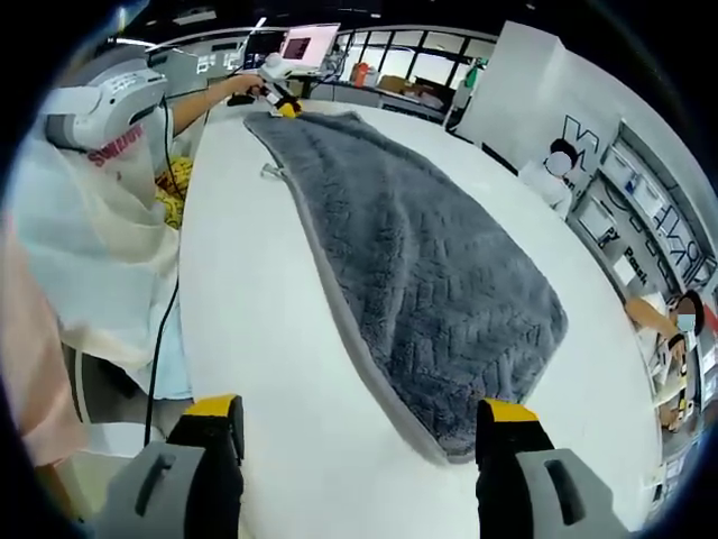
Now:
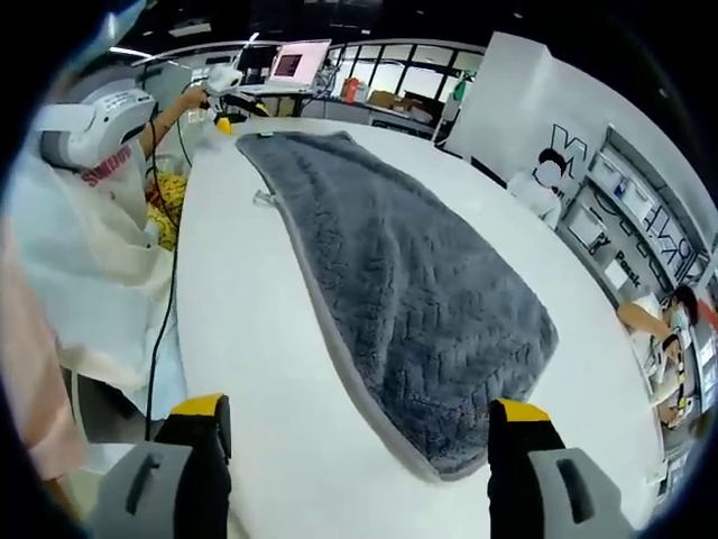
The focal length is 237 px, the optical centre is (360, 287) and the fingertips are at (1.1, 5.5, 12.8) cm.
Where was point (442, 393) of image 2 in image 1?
[452, 368]
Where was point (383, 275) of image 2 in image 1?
[392, 245]
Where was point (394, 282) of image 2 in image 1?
[404, 252]
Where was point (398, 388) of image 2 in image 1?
[406, 361]
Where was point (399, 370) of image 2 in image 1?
[408, 341]
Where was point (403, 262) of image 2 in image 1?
[413, 234]
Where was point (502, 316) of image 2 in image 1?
[513, 294]
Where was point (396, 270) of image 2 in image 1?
[406, 240]
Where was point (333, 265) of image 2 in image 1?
[341, 233]
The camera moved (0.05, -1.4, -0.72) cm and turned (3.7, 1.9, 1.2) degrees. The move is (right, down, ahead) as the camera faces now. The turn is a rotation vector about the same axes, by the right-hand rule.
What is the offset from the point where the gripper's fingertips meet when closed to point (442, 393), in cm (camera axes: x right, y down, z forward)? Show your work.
Match in image 1: (452, 368)
Lens distortion: too large to triangulate
Depth ≈ 16.6 cm
Right of the camera ≈ 6.5 cm
Down from the camera ≈ 8.4 cm
Offset = (right, down, depth) - fingertips = (6.5, 8.4, 16.6) - (1.1, 5.5, 12.8) = (5.4, 2.9, 3.8) cm
Between the fingers? no
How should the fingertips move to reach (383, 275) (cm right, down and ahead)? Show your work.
Match in image 1: (392, 245)
Lens distortion: small
With the camera's turn undone = (392, 245) rotated by (-3.7, -1.9, -1.2) degrees = (383, 260)
Disparity in y = 260 - 275 = -15 px
Pixels from centre = 260 - 287 = -27 px
Depth = (focal length × move down - pixels from centre × move ahead) / disparity = (237 × (-1.4) - (-27) × (-0.72)) / (-15) = (-331.8 - 19.44) / (-15) = -351.24 / (-15) = 23.4 cm
Right of the camera = (x - centre x) × depth / focal length = (383 - 360) × 23.4 / 237 = 2.3 cm
Down from the camera = (y - centre y) × depth / focal length = (275 - 287) × 23.4 / 237 = -1.2 cm
Offset = (right, down, depth) - fingertips = (2.3, -1.2, 23.4) - (1.1, 5.5, 12.8) = (1.2, -6.7, 10.6) cm
Between the fingers? no
